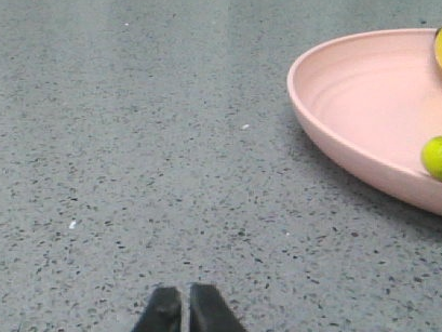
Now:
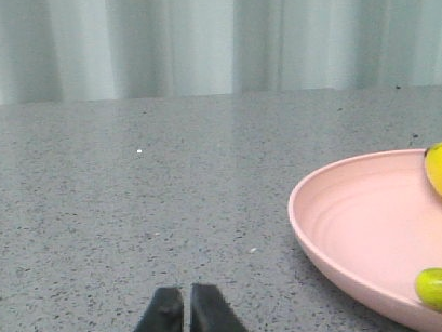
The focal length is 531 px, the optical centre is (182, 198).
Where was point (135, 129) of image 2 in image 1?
[123, 2]
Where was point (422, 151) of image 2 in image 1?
[432, 31]
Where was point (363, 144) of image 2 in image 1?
[368, 28]
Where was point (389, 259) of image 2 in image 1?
[389, 138]
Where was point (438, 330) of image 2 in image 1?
[438, 203]
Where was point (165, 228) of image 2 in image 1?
[153, 102]
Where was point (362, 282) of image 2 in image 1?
[363, 153]
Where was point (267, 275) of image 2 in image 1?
[260, 150]
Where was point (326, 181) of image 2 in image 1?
[329, 57]
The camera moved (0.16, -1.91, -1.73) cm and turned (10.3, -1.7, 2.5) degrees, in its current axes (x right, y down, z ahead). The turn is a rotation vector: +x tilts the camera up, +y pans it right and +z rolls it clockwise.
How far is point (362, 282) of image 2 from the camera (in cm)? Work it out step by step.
In image 1: (363, 153)
Lens distortion: small
Corrected for the turn = (363, 153) rotated by (-10.3, 1.7, -2.5) degrees = (381, 240)
Shift in y = 240 - 282 = -42 px
Pixels from centre = 240 - 198 = 42 px
Depth = (focal length * move down - pixels from centre * move ahead) / shift = (531 * (-1.91) - 42 * (-1.73)) / (-42) = (-1014.21 - (-72.66)) / (-42) = -941.55 / (-42) = 22.4 cm
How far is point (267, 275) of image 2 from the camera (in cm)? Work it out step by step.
In image 1: (260, 150)
Lens distortion: small
Corrected for the turn = (260, 150) rotated by (-10.3, 1.7, -2.5) degrees = (276, 242)
Shift in y = 242 - 275 = -33 px
Pixels from centre = 242 - 198 = 44 px
Depth = (focal length * move down - pixels from centre * move ahead) / shift = (531 * (-1.91) - 44 * (-1.73)) / (-33) = (-1014.21 - (-76.12)) / (-33) = -938.09 / (-33) = 28.4 cm
